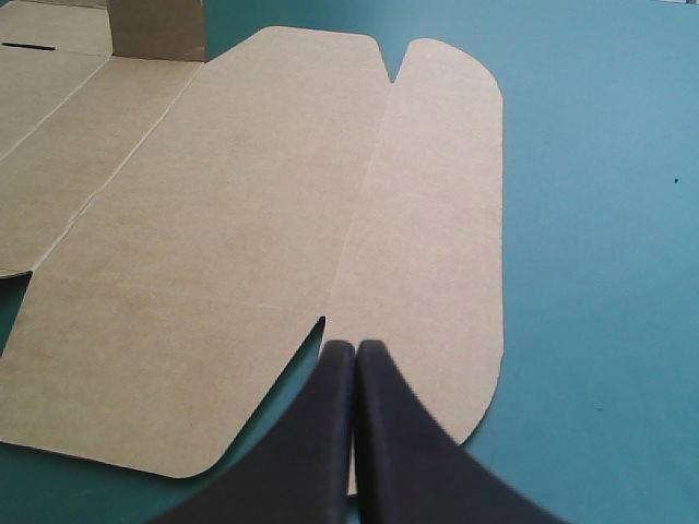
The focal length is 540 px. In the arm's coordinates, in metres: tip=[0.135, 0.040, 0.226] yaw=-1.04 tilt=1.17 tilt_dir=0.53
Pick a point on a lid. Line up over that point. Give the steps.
Lid: pixel (272, 218)
Where the gripper would land: below the picture
Error right in the picture ≈ -0.054 m
Error up in the picture ≈ 0.208 m
Picture right, in the arm's axes = (cos(yaw), sin(yaw)) = (cos(-1.04), sin(-1.04)) = (0.506, -0.862)
Picture up, in the arm's axes = (-sin(yaw), cos(yaw)) = (0.862, 0.506)
Move = error right · picture right + error up · picture up = -0.054 · (0.506, -0.862) + 0.208 · (0.862, 0.506) = (0.152, 0.152) m
New position = tip + move = (0.135, 0.040) + (0.152, 0.152) = (0.287, 0.192) m
Distance to move = √(0.152² + 0.152²) = 0.215 m
Lined up already (within 0.02 m)? 0.215 ≥ 0.02, so no
